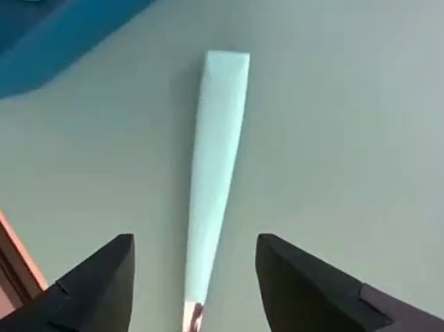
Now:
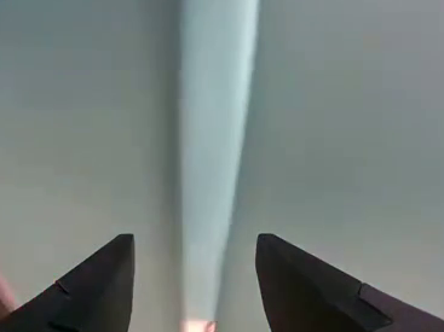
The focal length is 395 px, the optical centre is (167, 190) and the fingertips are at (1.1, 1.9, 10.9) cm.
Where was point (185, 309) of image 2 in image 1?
[185, 293]
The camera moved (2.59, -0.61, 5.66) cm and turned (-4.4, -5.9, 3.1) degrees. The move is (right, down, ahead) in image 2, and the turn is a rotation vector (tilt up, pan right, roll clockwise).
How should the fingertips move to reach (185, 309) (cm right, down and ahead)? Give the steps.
Same point in image 1: (185, 293)
Lens distortion: small
Corrected for the turn = (185, 293) rotated by (4.4, 5.9, -3.1) degrees = (230, 260)
Parallax in y = 260 - 309 = -49 px
Pixels from centre = 260 - 190 = 70 px
Depth = (focal length * move down - pixels from centre * move ahead) / parallax = (395 * (-0.61) - 70 * 5.66) / (-49) = (-240.95 - 396.2) / (-49) = -637.15 / (-49) = 13.0 cm
Right of the camera = (x - centre x) * depth / focal length = (185 - 167) * 13.0 / 395 = 0.6 cm
Down from the camera = (y - centre y) * depth / focal length = (309 - 190) * 13.0 / 395 = 3.9 cm
Offset = (right, down, depth) - fingertips = (0.6, 3.9, 13.0) - (1.1, 1.9, 10.9) = (-0.5, 2.0, 2.1) cm
Between the fingers? no
